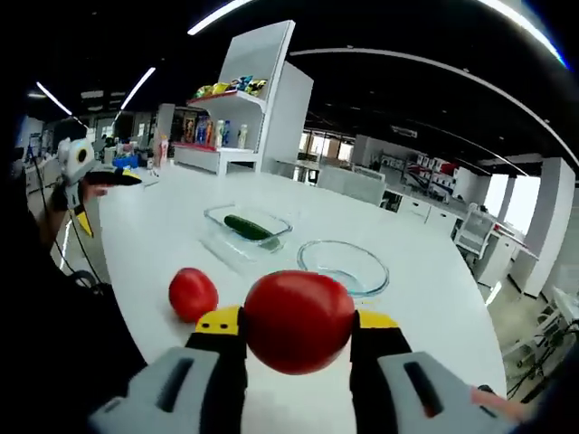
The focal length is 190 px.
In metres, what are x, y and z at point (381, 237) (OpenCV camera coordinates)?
(0.283, 0.071, 0.640)

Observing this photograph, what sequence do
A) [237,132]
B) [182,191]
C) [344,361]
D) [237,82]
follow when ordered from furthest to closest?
[237,132] > [237,82] > [182,191] > [344,361]

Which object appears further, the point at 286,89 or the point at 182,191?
the point at 286,89

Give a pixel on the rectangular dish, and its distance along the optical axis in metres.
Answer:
(247, 231), 0.440 metres

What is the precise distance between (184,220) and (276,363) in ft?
1.671

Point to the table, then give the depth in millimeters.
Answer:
(434, 298), 338 millimeters

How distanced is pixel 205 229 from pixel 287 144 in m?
3.111

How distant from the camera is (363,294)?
249 mm

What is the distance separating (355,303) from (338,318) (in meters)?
0.264

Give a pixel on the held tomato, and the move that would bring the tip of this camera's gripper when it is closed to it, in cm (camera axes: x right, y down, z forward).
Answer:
[298,321], offset (-1.3, -0.8, -5.0)

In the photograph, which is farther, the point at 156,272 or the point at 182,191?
the point at 182,191

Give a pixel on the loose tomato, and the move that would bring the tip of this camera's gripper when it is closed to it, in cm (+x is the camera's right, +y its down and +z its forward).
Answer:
[193,294], offset (-14.4, 3.8, 6.4)

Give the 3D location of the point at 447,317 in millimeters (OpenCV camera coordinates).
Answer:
(309, 214, 276)

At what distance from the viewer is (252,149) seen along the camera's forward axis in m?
1.281

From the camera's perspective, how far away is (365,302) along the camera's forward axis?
0.317 m

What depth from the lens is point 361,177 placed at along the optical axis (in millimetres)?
1175

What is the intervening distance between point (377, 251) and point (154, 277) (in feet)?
1.820

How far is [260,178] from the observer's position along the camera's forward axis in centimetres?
116.5

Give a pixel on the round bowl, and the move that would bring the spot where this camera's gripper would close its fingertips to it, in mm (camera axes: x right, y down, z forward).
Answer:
[344, 267], offset (80, 52, 270)

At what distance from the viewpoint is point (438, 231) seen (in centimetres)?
87.5

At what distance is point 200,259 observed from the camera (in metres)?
0.334

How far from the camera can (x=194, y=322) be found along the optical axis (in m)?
0.196
